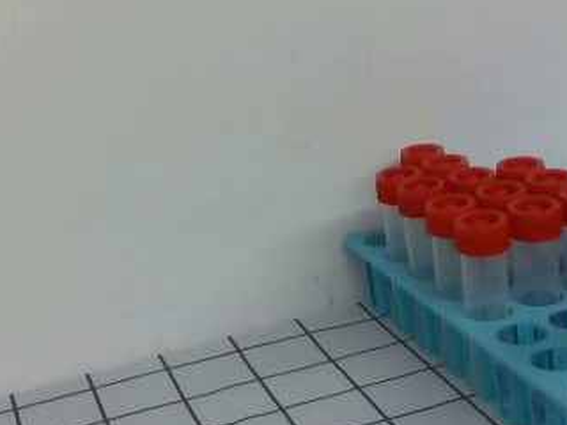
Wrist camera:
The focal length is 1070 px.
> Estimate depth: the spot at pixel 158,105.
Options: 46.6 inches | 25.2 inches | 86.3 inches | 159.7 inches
25.2 inches
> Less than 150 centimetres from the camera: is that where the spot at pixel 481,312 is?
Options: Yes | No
Yes
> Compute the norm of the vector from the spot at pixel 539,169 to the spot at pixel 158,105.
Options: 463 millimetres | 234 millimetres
234 millimetres
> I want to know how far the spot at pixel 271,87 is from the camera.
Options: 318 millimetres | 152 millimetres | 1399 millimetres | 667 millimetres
667 millimetres
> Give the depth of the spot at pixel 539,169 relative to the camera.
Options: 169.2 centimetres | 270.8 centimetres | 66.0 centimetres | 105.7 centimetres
66.0 centimetres
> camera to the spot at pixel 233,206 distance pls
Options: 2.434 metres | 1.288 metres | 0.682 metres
0.682 metres
